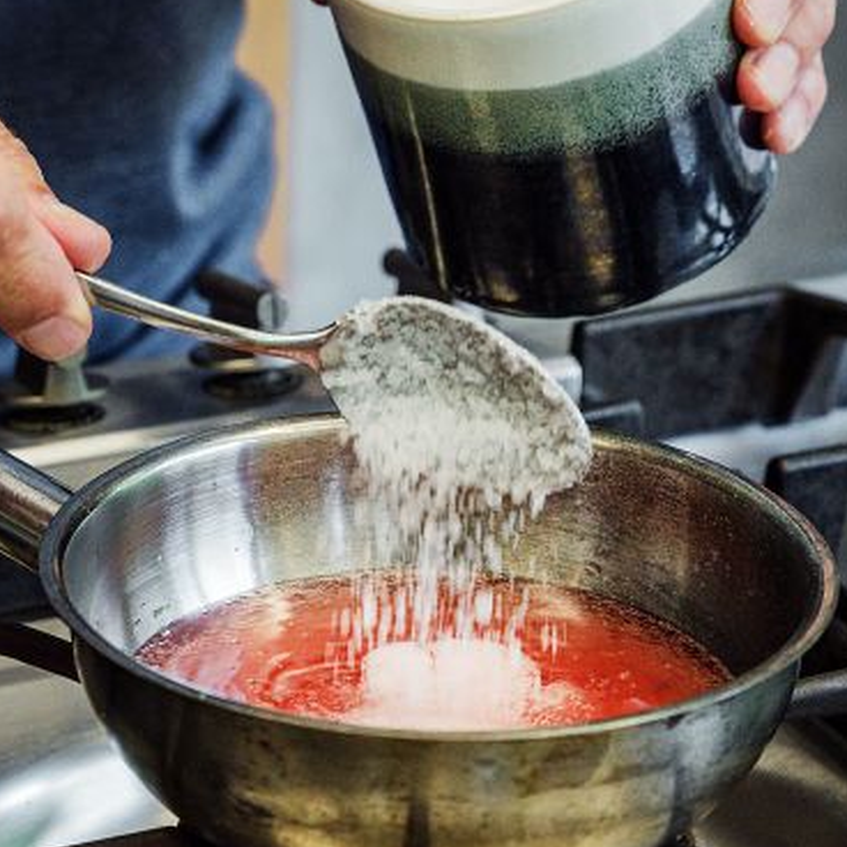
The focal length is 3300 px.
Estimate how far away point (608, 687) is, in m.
0.844
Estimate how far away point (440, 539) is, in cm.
88.7
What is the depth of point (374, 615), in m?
0.883
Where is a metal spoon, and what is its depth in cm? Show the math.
Position in the image: (417, 385)
Edge pixels: (81, 279), (588, 440)
Apparent size = √((588 − 81)² + (440 − 279)²) = 532 px
Physical size ≈ 14.0 cm
Depth = focal length × physical size ÷ apparent size = 3300 × 14.0 ÷ 532 = 86.8 cm
